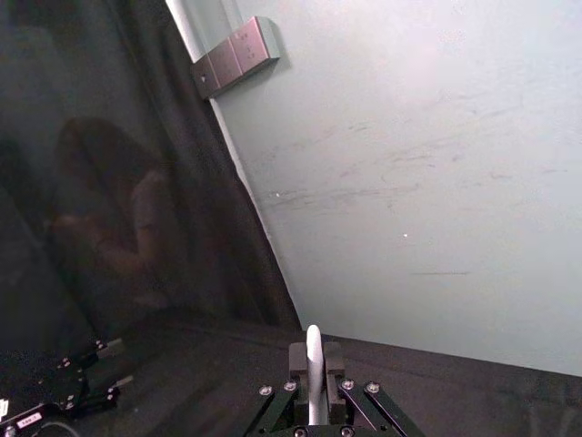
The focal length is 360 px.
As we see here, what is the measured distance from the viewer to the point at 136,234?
0.889m

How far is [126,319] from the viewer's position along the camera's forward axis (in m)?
0.891

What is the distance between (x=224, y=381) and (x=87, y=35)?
0.799 meters

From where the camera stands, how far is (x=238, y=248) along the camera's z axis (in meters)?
0.986

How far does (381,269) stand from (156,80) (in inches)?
27.89

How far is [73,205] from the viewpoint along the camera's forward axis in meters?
0.808

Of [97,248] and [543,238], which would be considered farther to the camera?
[97,248]

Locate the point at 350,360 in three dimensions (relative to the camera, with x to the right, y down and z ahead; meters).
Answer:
(0.081, 0.189, 0.479)

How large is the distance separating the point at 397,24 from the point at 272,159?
41.6 centimetres

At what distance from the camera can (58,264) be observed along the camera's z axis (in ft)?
2.611

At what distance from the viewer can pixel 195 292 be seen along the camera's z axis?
969mm

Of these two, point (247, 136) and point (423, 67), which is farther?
point (247, 136)

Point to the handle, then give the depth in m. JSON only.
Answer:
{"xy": [314, 350], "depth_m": 0.147}

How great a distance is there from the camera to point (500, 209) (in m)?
0.611

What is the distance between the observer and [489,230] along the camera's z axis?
0.635 meters

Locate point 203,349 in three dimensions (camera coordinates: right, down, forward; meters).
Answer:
(-0.158, 0.236, 0.648)

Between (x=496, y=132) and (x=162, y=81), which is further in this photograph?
(x=162, y=81)

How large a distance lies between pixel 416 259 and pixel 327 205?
0.232m
